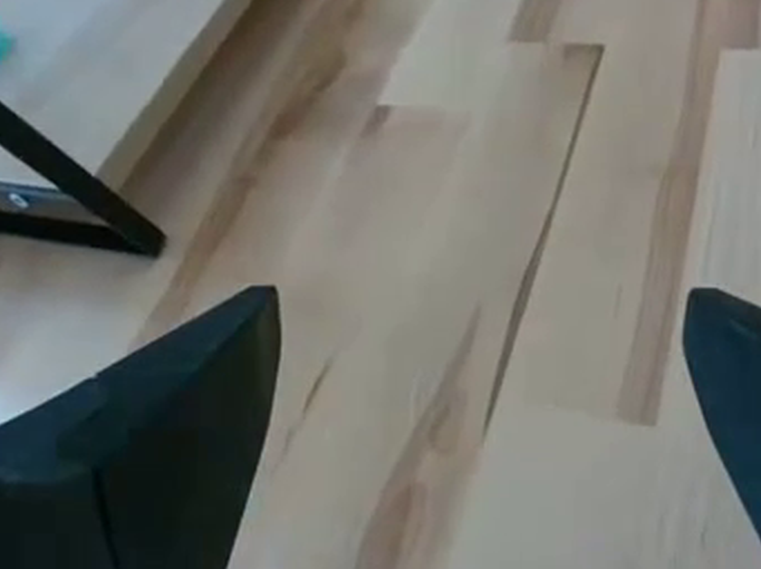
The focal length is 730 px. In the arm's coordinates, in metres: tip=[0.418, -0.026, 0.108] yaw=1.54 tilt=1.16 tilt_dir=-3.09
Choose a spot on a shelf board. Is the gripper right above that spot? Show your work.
Shelf board: pixel (123, 25)
Going straight down, the gripper lands at: (535, 552)
Error right in the picture ≈ -0.151 m
Error up in the picture ≈ 0.210 m
Picture right, in the arm's axes = (cos(yaw), sin(yaw)) = (cos(1.54), sin(1.54)) = (0.031, 1.000)
Picture up, in the arm's axes = (-sin(yaw), cos(yaw)) = (-1.000, 0.031)
Move = error right × picture right + error up × picture up = -0.151 × (0.031, 1.000) + 0.210 × (-1.000, 0.031) = (-0.215, -0.144) m
Target = tip + move = (0.418, -0.026) + (-0.215, -0.144) = (0.203, -0.170) m
Distance to move = √((-0.215)² + (-0.144)²) = 0.259 m
Lined up (within 0.02 m)? 0.259 ≥ 0.02, so no
